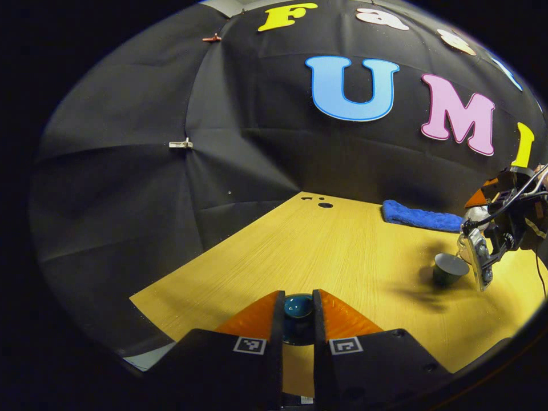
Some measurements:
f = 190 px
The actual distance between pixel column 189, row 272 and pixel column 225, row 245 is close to 11.6 centimetres.
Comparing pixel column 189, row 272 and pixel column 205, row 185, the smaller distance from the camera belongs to pixel column 189, row 272.
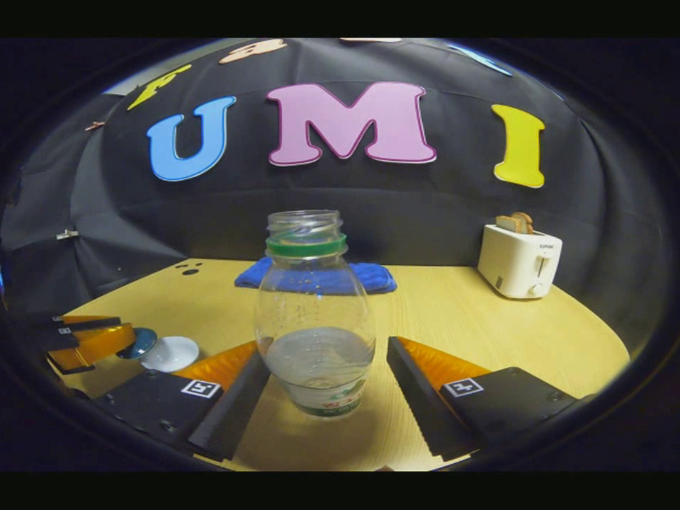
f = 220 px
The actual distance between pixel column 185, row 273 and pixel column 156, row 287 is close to 10.8 centimetres.
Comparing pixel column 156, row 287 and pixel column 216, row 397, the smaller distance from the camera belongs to pixel column 216, row 397.
